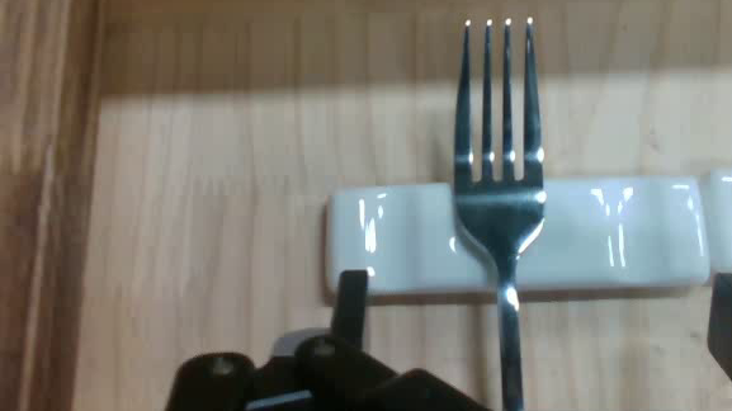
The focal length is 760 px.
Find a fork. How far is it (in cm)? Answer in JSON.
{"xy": [500, 212], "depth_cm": 23.2}
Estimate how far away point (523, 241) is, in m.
0.229
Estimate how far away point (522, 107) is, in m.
0.257
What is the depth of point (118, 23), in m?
0.272
